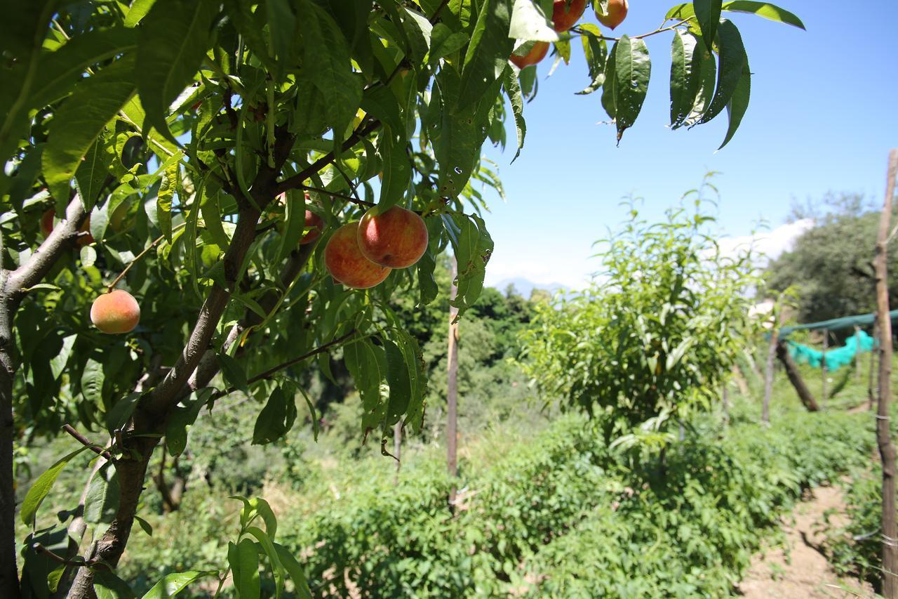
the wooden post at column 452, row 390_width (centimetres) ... 7.7
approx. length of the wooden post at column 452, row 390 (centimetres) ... 175.6
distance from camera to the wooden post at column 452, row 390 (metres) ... 3.937
